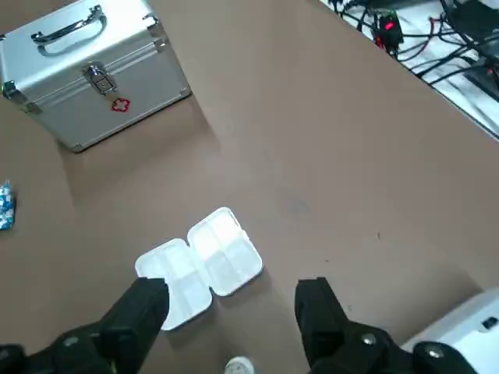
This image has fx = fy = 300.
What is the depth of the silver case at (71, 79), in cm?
43.6
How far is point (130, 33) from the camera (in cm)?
44.0
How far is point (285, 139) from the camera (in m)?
0.498
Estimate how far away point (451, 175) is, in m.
0.424
